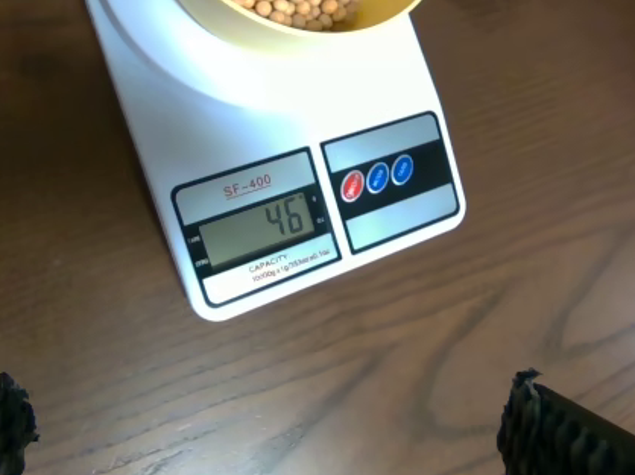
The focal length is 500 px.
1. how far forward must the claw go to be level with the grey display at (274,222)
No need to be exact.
about 13cm
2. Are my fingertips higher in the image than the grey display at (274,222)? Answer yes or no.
no
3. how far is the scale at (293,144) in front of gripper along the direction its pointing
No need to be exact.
about 15cm
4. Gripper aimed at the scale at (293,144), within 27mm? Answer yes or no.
yes
